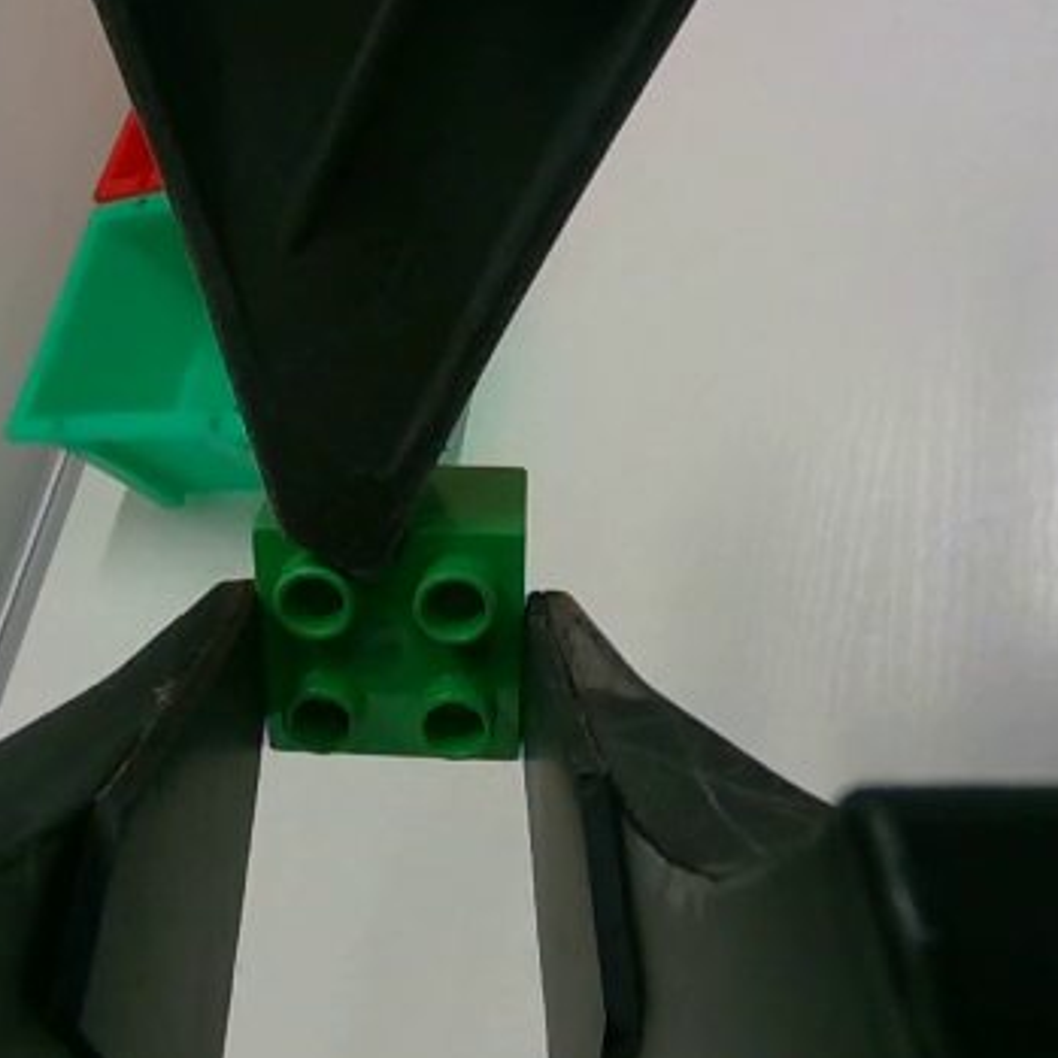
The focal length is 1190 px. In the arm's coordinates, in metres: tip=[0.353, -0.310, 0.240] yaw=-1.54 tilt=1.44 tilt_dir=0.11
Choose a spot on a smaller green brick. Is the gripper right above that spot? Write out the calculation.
Smaller green brick: pixel (398, 665)
Where the gripper would land: (388, 615)
Error right in the picture ≈ 0.006 m
Error up in the picture ≈ -0.010 m
Picture right, in the arm's axes = (cos(yaw), sin(yaw)) = (cos(-1.54), sin(-1.54)) = (0.031, -1.000)
Picture up, in the arm's axes = (-sin(yaw), cos(yaw)) = (1.000, 0.031)
Move = error right · picture right + error up · picture up = 0.006 · (0.031, -1.000) + (-0.010) · (1.000, 0.031) = (-0.010, -0.006) m
Goal = tip + move = (0.353, -0.310) + (-0.010, -0.006) = (0.343, -0.316) m
Distance to move = √((-0.010)² + (-0.006)²) = 0.012 m
Lined up (within 0.02 m)? 0.012 < 0.02, so yes
